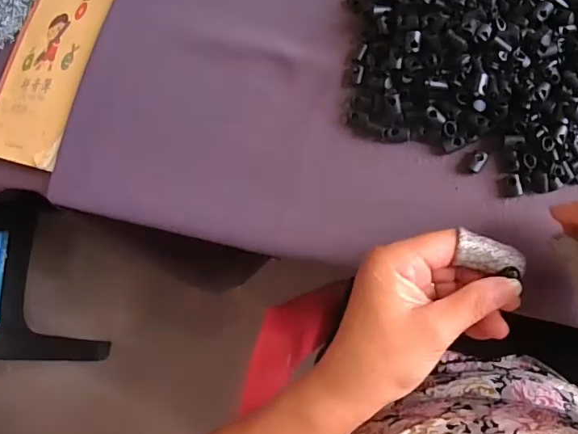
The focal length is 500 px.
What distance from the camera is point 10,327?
763 millimetres

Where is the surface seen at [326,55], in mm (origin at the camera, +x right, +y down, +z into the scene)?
(23, -119, 354)

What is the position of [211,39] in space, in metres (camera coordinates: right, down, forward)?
(-0.068, -0.144, 0.383)

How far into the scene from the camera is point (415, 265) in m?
0.26

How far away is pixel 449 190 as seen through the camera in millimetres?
320

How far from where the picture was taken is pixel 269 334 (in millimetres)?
392

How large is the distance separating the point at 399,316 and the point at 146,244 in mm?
835

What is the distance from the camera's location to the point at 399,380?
0.807ft

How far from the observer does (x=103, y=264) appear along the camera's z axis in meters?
1.05

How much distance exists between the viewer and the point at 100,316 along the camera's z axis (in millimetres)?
1040

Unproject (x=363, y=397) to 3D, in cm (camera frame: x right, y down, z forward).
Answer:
(3.8, 9.6, 25.1)

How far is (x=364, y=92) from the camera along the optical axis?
1.115ft

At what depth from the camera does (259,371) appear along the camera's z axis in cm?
38.2
